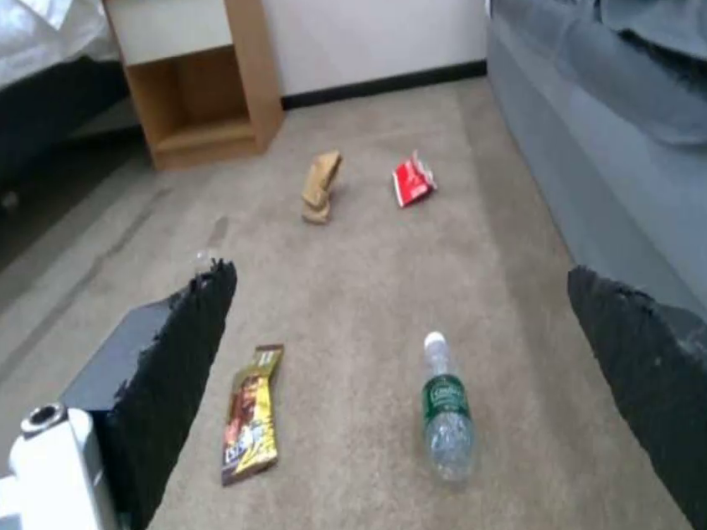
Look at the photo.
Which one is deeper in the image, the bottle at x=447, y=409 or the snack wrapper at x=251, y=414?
The snack wrapper
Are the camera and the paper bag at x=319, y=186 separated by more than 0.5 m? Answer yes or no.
Yes
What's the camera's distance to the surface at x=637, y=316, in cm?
About 9.1 cm
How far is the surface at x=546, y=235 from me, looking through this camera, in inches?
About 32.0 in
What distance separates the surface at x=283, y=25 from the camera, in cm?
About 163.6 cm
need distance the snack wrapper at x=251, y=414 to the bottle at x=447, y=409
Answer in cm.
About 29.0 cm
